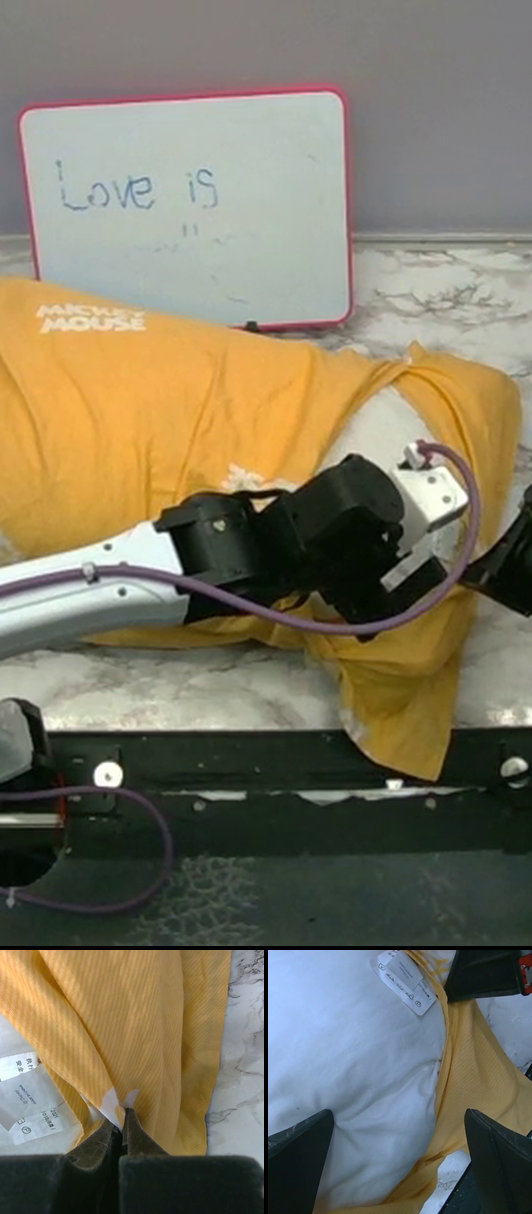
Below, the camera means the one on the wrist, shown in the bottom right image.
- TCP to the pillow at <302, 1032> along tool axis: 4 cm
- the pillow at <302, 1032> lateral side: Left
